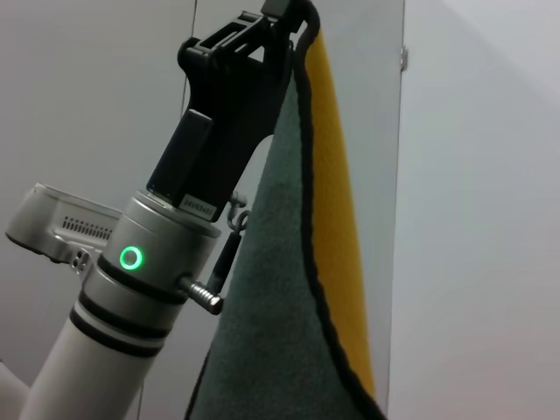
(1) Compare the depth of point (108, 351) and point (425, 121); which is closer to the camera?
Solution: Point (108, 351) is in front.
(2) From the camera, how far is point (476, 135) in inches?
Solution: Approximately 34.4 in.
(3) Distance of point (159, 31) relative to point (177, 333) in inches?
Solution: Estimated: 18.3 in.
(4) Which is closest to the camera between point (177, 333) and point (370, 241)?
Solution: Point (177, 333) is closest.
